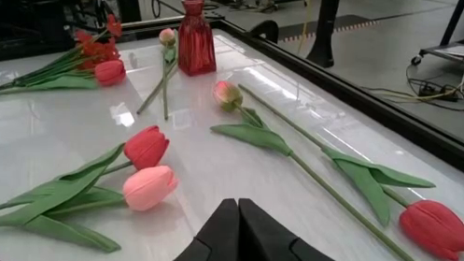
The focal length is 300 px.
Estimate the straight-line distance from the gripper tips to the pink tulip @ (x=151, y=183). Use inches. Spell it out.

Six inches.

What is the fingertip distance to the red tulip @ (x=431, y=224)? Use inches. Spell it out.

Seven inches.

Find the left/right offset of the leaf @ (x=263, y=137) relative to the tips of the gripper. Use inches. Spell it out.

Right two inches.

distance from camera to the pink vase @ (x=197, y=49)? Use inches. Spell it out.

Nineteen inches.

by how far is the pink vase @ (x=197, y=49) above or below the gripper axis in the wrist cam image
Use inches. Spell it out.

Up two inches.

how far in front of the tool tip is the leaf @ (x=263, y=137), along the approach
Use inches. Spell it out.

Nine inches.

